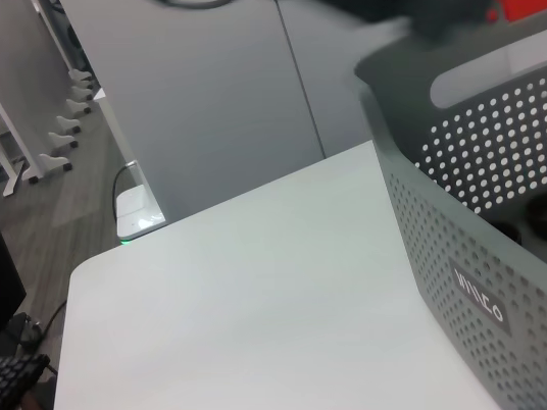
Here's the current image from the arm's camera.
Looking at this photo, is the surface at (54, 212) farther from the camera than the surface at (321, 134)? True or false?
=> True.
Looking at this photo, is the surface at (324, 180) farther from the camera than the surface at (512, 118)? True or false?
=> True.
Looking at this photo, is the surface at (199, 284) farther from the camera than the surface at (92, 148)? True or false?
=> False.
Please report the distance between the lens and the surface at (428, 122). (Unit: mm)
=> 448 mm.
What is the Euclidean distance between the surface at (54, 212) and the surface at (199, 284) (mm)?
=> 2411 mm.
